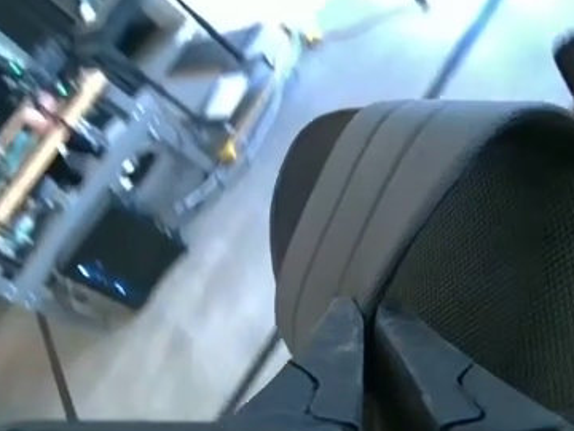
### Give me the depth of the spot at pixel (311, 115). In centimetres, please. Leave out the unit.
278.7

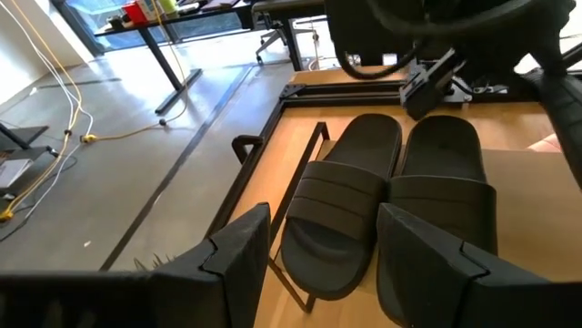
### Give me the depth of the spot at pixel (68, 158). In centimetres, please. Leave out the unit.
273.0

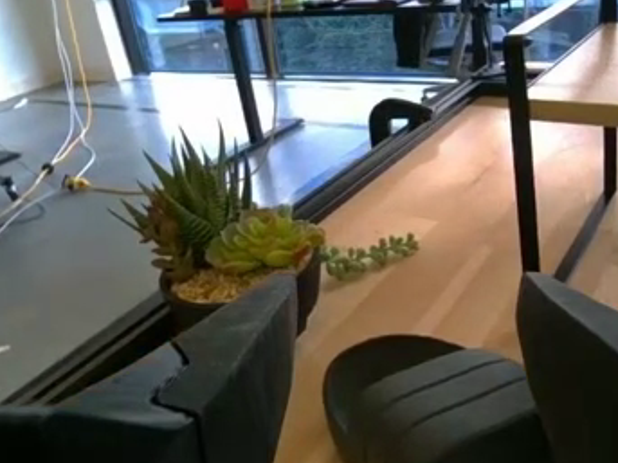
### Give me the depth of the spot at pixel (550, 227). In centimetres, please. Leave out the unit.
43.4

